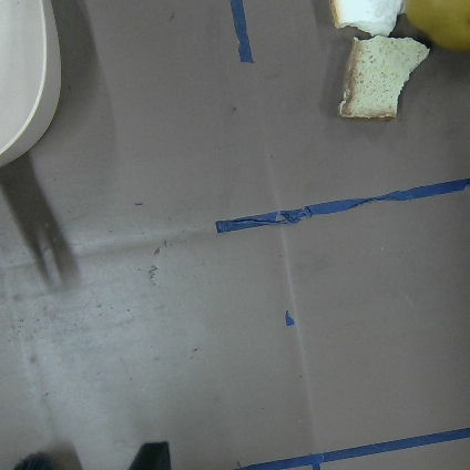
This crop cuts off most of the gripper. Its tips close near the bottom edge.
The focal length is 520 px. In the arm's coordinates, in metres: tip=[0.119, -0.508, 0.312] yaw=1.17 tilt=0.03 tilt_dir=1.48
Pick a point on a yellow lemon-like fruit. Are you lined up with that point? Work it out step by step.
Yellow lemon-like fruit: pixel (457, 24)
Spot straight below the gripper: (291, 293)
Gap right in the picture: about 0.132 m
Gap up in the picture: about 0.214 m
Picture right, in the arm's axes = (cos(yaw), sin(yaw)) = (cos(1.17), sin(1.17)) = (0.390, 0.921)
Picture up, in the arm's axes = (-sin(yaw), cos(yaw)) = (-0.921, 0.390)
Move = gap right * picture right + gap up * picture up = 0.132 * (0.390, 0.921) + 0.214 * (-0.921, 0.390) = (-0.146, 0.205) m
New position = tip + move = (0.119, -0.508) + (-0.146, 0.205) = (-0.027, -0.303) m
Length of the move = sqrt((-0.146)^2 + 0.205^2) = 0.252 m
Lined up (within 0.02 m)? 0.252 >= 0.02, so no
